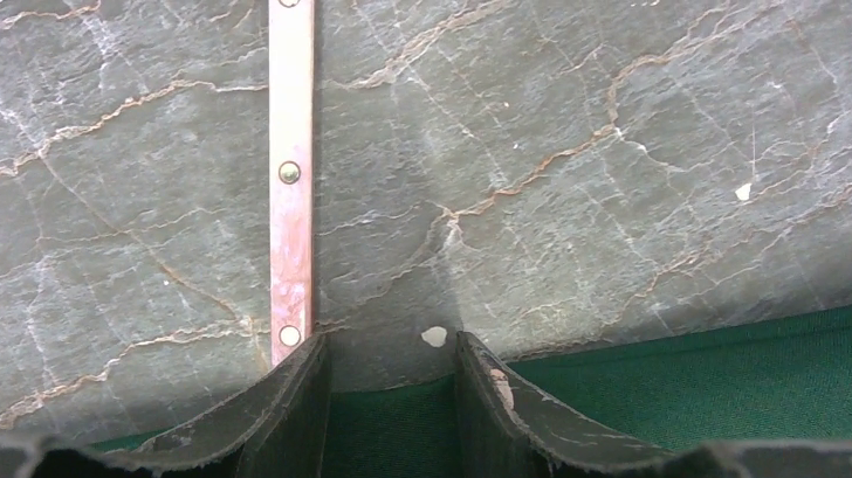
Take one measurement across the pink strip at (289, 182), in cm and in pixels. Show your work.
True size ~ 1.2 cm
Opposite edges: (270, 182), (311, 182)
Size in pixels = 311 - 270 = 41 px
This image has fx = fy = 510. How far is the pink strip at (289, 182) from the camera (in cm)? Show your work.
Distance from the camera = focal length * true size / size in pixels = 510 * 1.2 / 41 = 14.9 cm
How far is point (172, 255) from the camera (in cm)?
15.2
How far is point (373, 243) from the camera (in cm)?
15.0
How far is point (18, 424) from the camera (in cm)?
16.0
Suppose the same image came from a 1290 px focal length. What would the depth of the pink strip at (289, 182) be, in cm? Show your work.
Distance from the camera = focal length * true size / size in pixels = 1290 * 1.2 / 41 = 37.8 cm
